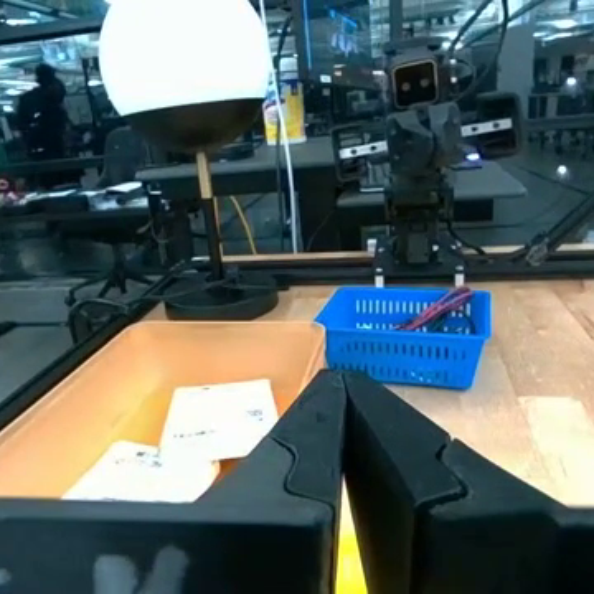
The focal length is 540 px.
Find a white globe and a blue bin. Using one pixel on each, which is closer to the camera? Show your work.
White globe: at (183, 48), depth ≈ 56.8 cm
Blue bin: at (418, 357), depth ≈ 46.2 cm
Comparison: 46.2 < 56.8
Closer: blue bin
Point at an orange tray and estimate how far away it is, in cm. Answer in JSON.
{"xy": [106, 405], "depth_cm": 45.0}
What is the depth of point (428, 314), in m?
0.514
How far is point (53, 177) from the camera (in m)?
3.085
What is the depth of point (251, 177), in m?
1.088
